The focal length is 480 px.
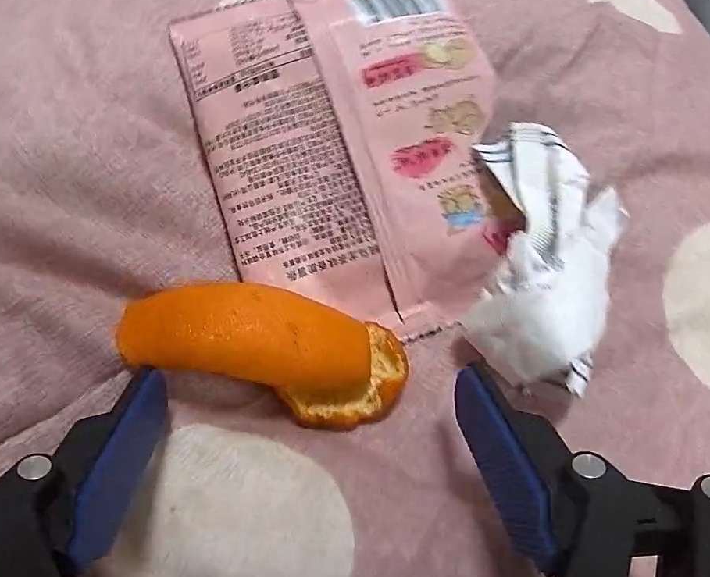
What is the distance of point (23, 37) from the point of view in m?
0.139

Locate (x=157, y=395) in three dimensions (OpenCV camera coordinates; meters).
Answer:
(-0.048, 0.027, 0.109)

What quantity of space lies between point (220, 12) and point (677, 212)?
0.186 meters

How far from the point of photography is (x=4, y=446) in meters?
0.091

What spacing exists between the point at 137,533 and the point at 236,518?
2.5 cm

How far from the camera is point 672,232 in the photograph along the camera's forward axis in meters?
0.142

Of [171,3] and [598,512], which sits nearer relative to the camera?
[598,512]

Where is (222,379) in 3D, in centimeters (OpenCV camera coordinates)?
(-3.8, 2.7, 13.7)

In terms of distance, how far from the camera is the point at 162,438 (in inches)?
4.70

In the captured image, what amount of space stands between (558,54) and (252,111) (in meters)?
0.122

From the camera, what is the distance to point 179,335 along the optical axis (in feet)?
0.398

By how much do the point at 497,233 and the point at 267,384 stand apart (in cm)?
8.7

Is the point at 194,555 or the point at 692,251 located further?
the point at 692,251

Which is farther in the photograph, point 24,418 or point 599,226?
point 599,226

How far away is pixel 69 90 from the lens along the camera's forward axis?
136 millimetres

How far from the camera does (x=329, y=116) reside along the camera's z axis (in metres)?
0.148

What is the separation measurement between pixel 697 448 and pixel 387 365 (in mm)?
104

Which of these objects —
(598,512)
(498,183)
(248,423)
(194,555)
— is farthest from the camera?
(498,183)

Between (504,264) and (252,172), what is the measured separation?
0.084m

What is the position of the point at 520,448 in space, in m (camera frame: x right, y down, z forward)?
(0.032, 0.031, 0.086)

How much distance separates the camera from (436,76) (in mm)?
147

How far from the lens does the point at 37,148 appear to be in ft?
0.415

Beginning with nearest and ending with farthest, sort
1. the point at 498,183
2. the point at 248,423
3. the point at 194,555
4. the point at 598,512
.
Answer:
the point at 598,512 → the point at 194,555 → the point at 248,423 → the point at 498,183
